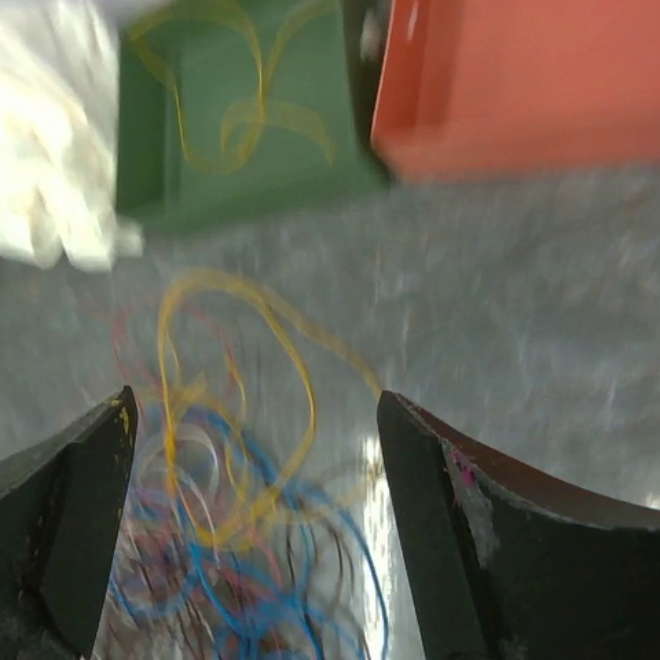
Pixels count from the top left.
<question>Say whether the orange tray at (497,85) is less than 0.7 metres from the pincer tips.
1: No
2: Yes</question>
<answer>2: Yes</answer>
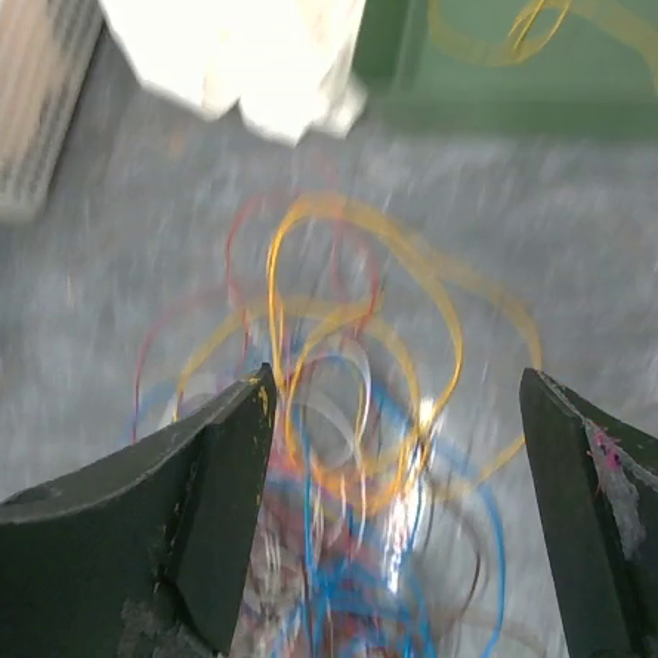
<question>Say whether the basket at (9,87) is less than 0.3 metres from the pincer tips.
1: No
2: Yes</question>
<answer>1: No</answer>
